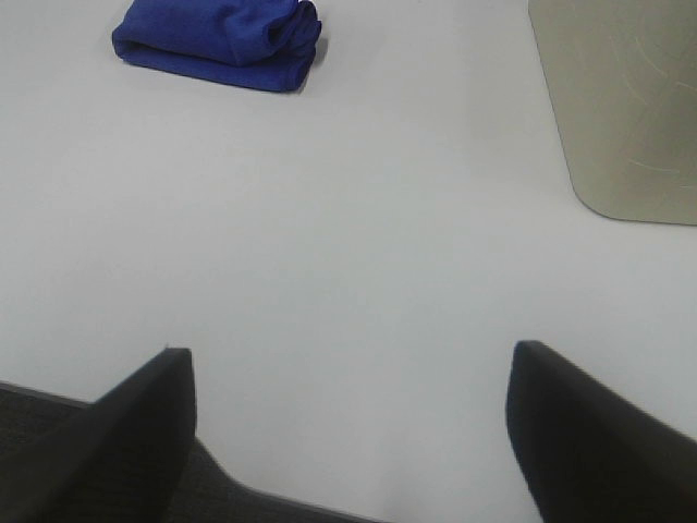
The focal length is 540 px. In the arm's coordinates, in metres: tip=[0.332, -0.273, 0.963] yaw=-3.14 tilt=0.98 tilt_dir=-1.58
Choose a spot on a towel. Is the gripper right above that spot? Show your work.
Towel: pixel (219, 40)
Spot straight below the gripper: below the picture
Gap right in the picture: about -0.102 m
Gap up in the picture: about 0.375 m
Picture right, in the arm's axes = (cos(yaw), sin(yaw)) = (cos(-3.14), sin(-3.14)) = (-1.000, -0.002)
Picture up, in the arm's axes = (-sin(yaw), cos(yaw)) = (0.002, -1.000)
Move = gap right * picture right + gap up * picture up = -0.102 * (-1.000, -0.002) + 0.375 * (0.002, -1.000) = (0.103, -0.375) m
New position = tip + move = (0.332, -0.273) + (0.103, -0.375) = (0.435, -0.648) m
Length of the move = sqrt(0.103^2 + (-0.375)^2) = 0.389 m
Lined up (within 0.02 m)? 0.389 >= 0.02, so no
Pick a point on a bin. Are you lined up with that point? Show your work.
Bin: pixel (621, 104)
Spot straight below the gripper: below the picture
Gap right in the picture: about 0.176 m
Gap up in the picture: about 0.223 m
Picture right, in the arm's axes = (cos(yaw), sin(yaw)) = (cos(-3.14), sin(-3.14)) = (-1.000, -0.002)
Picture up, in the arm's axes = (-sin(yaw), cos(yaw)) = (0.002, -1.000)
Move = gap right * picture right + gap up * picture up = 0.176 * (-1.000, -0.002) + 0.223 * (0.002, -1.000) = (-0.176, -0.223) m
New position = tip + move = (0.332, -0.273) + (-0.176, -0.223) = (0.156, -0.496) m
Length of the move = sqrt((-0.176)^2 + (-0.223)^2) = 0.284 m
Lined up (within 0.02 m)? 0.284 >= 0.02, so no
